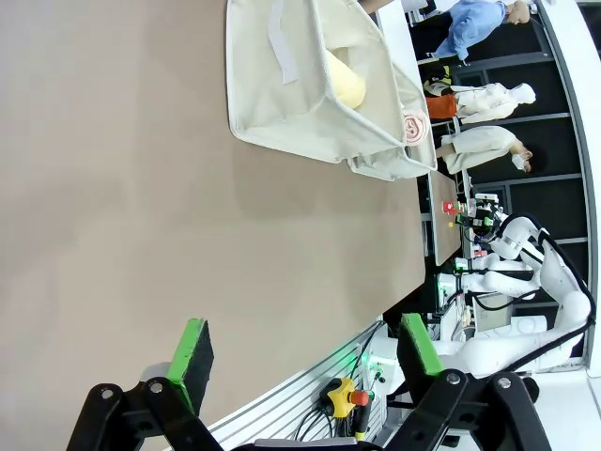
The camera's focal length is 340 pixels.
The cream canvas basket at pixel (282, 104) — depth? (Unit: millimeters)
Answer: 357 millimetres.
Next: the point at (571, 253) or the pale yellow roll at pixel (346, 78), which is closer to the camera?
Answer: The pale yellow roll at pixel (346, 78).
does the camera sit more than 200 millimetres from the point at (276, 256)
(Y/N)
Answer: Y.
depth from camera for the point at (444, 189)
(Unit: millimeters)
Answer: 2205 millimetres.
